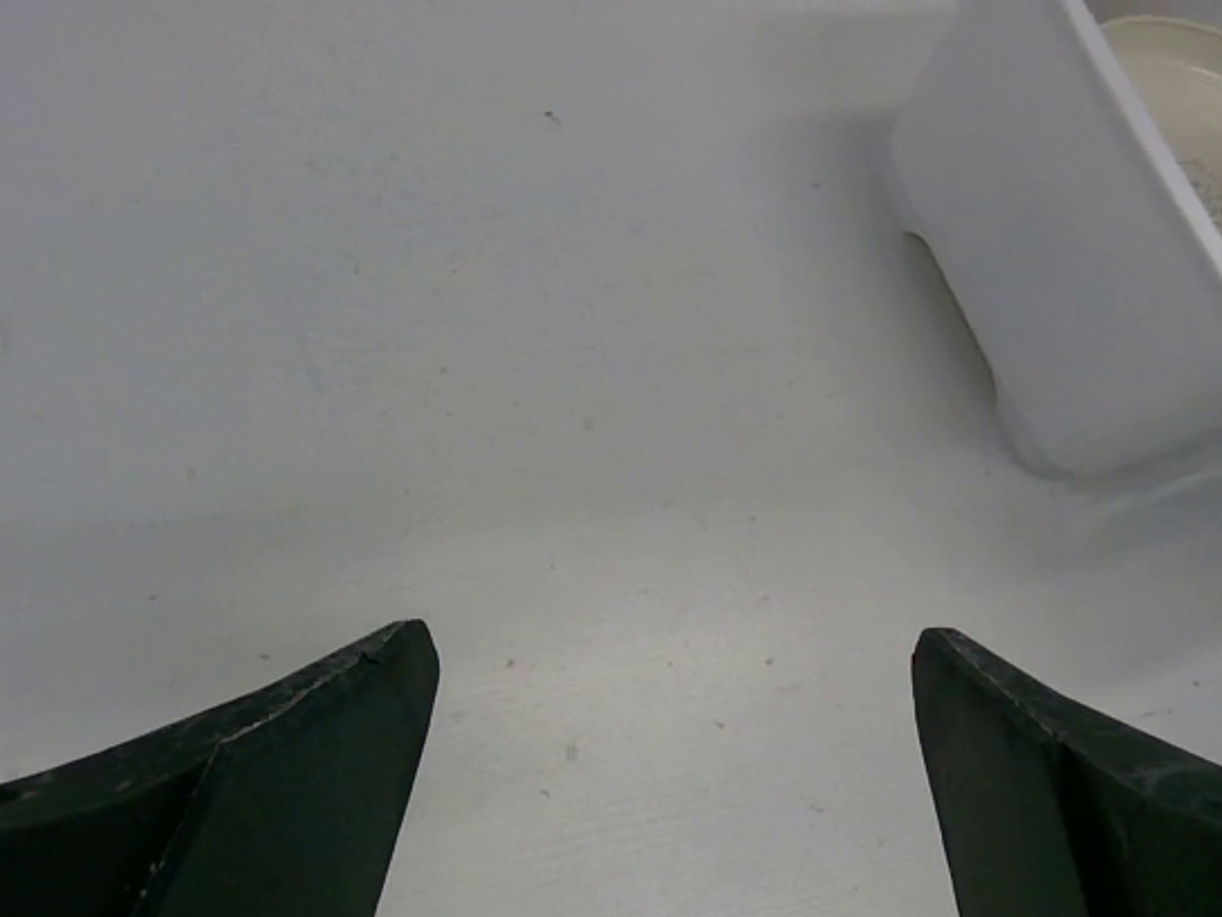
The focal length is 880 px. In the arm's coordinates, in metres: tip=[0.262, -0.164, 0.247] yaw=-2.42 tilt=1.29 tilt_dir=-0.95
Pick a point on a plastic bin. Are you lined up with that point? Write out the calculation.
Plastic bin: pixel (1128, 337)
Spot straight below the gripper: (506, 792)
Error right in the picture ≈ 0.231 m
Error up in the picture ≈ 0.186 m
Picture right, in the arm's axes = (cos(yaw), sin(yaw)) = (cos(-2.42), sin(-2.42)) = (-0.751, -0.661)
Picture up, in the arm's axes = (-sin(yaw), cos(yaw)) = (0.661, -0.751)
Move = error right × picture right + error up × picture up = 0.231 × (-0.751, -0.661) + 0.186 × (0.661, -0.751) = (-0.051, -0.292) m
Target = tip + move = (0.262, -0.164) + (-0.051, -0.292) = (0.211, -0.456) m
Distance to move = √((-0.051)² + (-0.292)²) = 0.296 m
Lined up (within 0.02 m)? 0.296 ≥ 0.02, so no
